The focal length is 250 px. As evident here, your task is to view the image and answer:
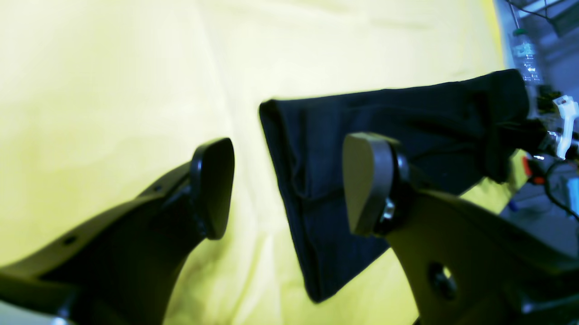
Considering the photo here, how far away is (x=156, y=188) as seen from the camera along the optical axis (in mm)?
82

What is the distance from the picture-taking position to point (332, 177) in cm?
23.7

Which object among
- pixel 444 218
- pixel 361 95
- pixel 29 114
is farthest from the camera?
pixel 361 95

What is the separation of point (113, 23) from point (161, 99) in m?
0.055

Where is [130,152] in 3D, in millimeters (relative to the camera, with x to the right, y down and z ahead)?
(-102, -8, 151)

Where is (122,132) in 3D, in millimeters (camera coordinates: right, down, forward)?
(-106, -20, 150)

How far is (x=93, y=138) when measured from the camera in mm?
143

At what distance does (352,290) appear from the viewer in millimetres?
237

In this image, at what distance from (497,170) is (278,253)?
0.498m

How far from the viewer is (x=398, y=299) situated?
0.894ft

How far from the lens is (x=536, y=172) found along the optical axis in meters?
0.645

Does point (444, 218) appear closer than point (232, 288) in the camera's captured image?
Yes

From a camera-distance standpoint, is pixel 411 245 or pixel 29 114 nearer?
pixel 411 245

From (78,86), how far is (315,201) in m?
0.184

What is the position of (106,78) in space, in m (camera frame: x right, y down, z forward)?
(-0.116, -0.053, 0.149)

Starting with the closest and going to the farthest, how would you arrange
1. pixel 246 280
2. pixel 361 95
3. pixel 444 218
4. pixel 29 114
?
1. pixel 444 218
2. pixel 29 114
3. pixel 246 280
4. pixel 361 95

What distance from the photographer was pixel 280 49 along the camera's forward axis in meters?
0.224

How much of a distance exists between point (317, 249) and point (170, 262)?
0.158 meters

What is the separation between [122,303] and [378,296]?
10.05 inches

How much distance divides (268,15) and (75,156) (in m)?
0.184

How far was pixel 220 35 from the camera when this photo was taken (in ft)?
0.635

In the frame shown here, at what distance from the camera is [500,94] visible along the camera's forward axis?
1.655ft
